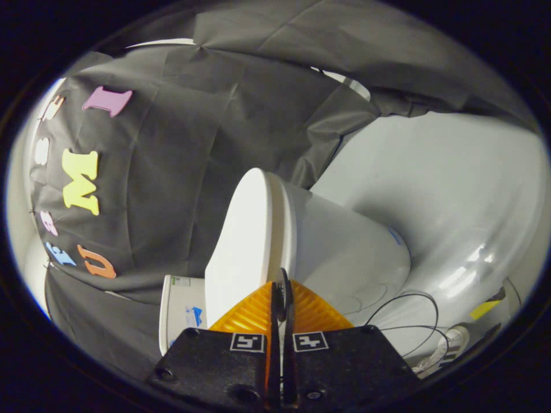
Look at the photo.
(1) How far does the point at (171,264) lie from the point of view of this shot? Roughly is fine. Write numbers in words.
Solution: one hundred two centimetres
(2) Give the 3D distance separating the point at (333,74) and the point at (372,163). Roughly is fine. Write numbers in words.
Solution: seventy-six centimetres
(3) Can you tell how far the point at (306,96) is from the camera? Roughly is fine. Write numbers in words.
Solution: seventy-one centimetres
(4) From the camera's point of view, is the point at (372,163) more than 88 centimetres away?
Solution: no
